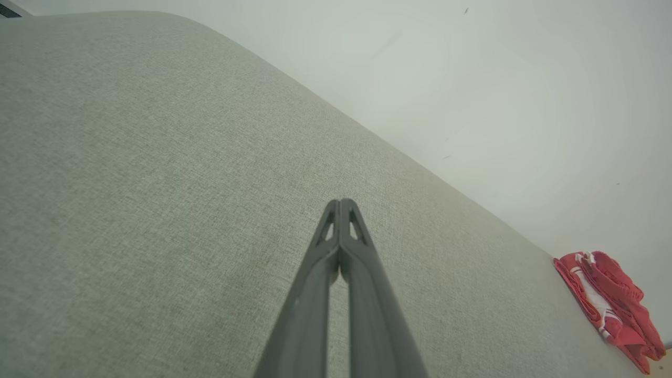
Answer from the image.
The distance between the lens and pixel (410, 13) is 486 millimetres.
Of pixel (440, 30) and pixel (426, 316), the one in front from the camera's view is pixel (426, 316).
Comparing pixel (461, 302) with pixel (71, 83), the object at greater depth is pixel (461, 302).
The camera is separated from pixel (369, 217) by 261 millimetres.
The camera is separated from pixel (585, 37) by 457 millimetres.
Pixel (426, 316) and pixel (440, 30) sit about 532 millimetres from each other.
